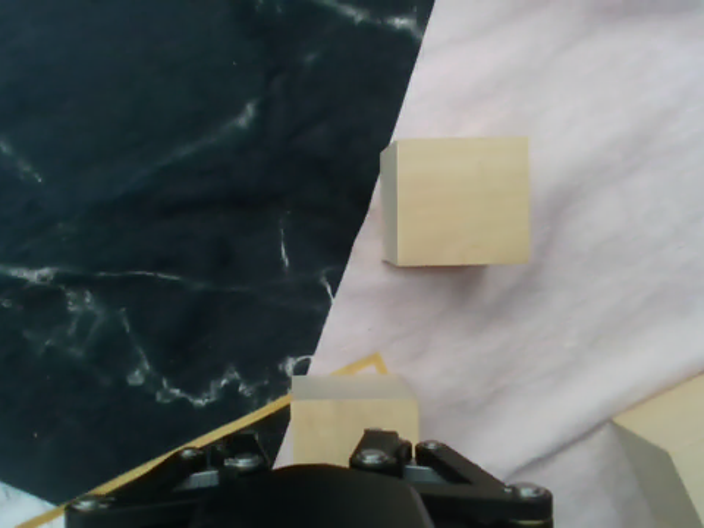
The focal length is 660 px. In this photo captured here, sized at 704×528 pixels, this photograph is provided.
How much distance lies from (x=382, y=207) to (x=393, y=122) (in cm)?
3.8

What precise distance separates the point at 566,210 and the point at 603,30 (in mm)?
81

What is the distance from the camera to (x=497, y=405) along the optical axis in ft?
0.987

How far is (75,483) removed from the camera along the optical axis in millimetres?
283

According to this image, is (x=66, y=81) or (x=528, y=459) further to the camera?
(x=528, y=459)

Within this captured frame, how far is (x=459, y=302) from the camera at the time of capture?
0.298 metres

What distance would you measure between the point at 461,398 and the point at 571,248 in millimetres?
83

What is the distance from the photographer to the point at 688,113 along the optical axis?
304 millimetres

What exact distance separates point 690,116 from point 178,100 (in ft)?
0.743

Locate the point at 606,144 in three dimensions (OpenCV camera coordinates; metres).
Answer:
(0.113, -0.053, 0.300)

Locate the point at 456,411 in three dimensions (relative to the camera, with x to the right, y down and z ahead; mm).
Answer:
(47, 66, 300)

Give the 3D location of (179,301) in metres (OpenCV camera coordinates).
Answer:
(-0.075, 0.016, 0.287)

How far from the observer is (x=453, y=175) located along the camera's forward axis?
0.822ft

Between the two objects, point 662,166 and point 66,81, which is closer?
point 66,81

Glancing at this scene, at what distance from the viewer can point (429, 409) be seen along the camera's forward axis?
29.8 centimetres

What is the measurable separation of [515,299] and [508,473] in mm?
78

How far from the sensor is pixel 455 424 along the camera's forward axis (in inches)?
11.80

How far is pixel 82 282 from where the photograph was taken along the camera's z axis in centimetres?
28.4

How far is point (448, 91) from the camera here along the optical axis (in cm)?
29.4

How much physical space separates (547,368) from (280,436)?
12.3 cm

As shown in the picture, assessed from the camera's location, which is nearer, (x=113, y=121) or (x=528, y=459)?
(x=113, y=121)
